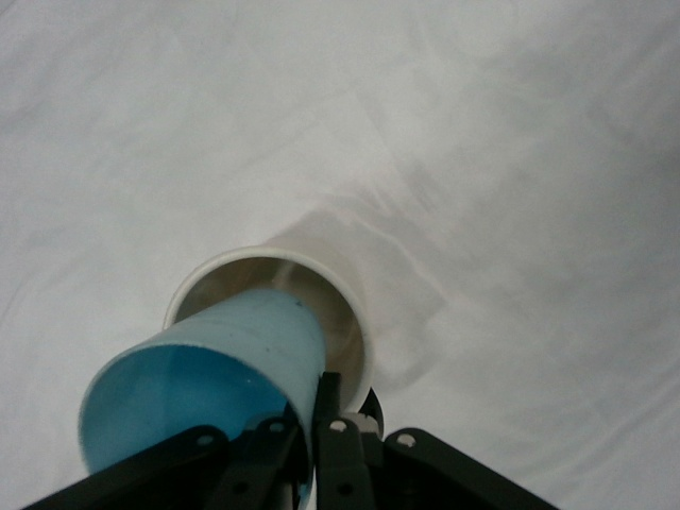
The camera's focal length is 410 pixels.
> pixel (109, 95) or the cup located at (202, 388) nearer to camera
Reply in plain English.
Of the two, pixel (109, 95) and the cup located at (202, 388), the one nearest the camera is the cup located at (202, 388).
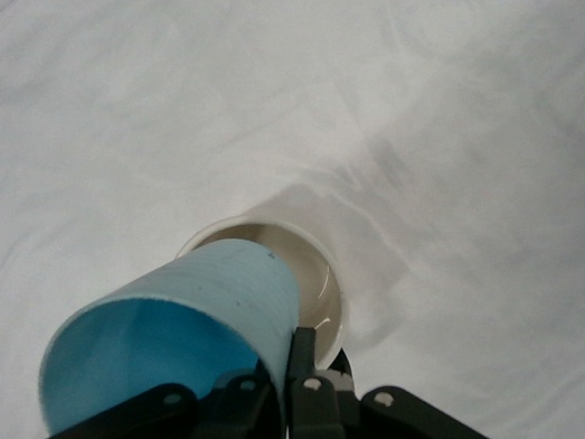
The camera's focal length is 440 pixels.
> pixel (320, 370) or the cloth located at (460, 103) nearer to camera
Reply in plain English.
Of the two, pixel (320, 370) and the cloth located at (460, 103), the one nearest the camera is pixel (320, 370).
